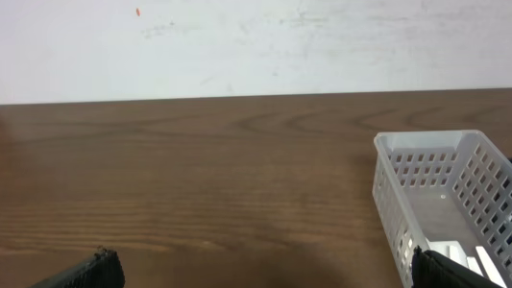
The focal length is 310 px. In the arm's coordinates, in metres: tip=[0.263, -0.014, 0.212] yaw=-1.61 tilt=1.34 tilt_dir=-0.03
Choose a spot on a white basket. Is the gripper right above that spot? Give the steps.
White basket: pixel (454, 195)
Where the gripper would land: below the picture
Error right in the picture ≈ 0.242 m
Error up in the picture ≈ 0.227 m
Picture right, in the arm's axes = (cos(yaw), sin(yaw)) = (cos(-1.61), sin(-1.61)) = (-0.039, -0.999)
Picture up, in the arm's axes = (-sin(yaw), cos(yaw)) = (0.999, -0.039)
Move = error right × picture right + error up × picture up = 0.242 × (-0.039, -0.999) + 0.227 × (0.999, -0.039) = (0.217, -0.251) m
New position = tip + move = (0.263, -0.014) + (0.217, -0.251) = (0.480, -0.265) m
Distance to move = √(0.217² + (-0.251)²) = 0.332 m
Lined up (within 0.02 m)? 0.332 ≥ 0.02, so no
